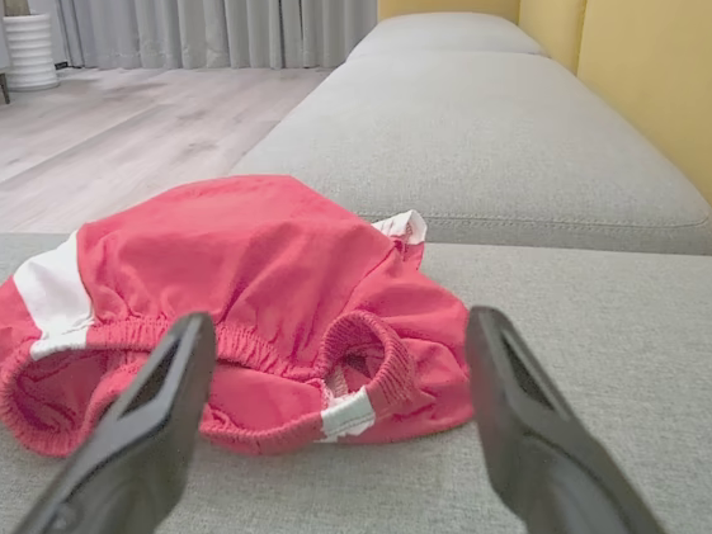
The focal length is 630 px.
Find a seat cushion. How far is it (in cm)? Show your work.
Pixel: (467, 136)
Opposite edges: (266, 137), (661, 156)
Span in pixels = √((661 − 266)² + (156 − 137)²) = 395 px
Actual span ≈ 49.8 cm
Distance = focal length × actual span / span in pixels = 630 × 49.8 / 395 = 79.4 cm
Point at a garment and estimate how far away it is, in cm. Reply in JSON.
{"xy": [243, 250], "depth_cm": 28.2}
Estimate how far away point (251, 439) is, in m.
0.233
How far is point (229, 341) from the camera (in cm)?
26.5
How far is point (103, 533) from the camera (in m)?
0.069
